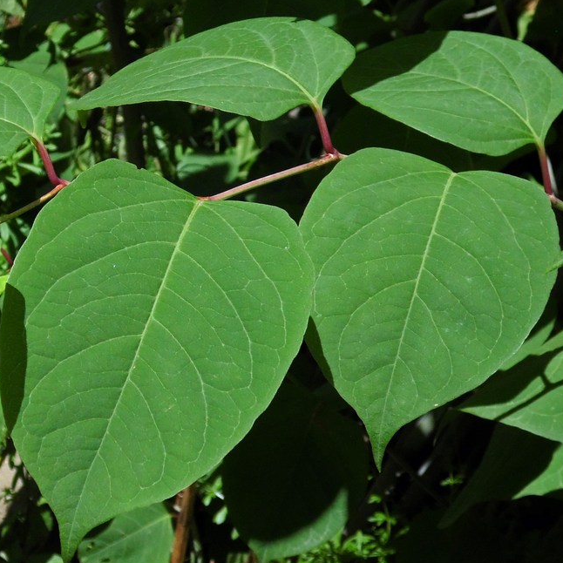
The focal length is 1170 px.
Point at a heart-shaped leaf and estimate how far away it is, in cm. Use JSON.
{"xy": [143, 340], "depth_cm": 37.4}
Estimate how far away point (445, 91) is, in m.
0.457
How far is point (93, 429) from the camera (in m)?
0.365
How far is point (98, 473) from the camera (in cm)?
36.1
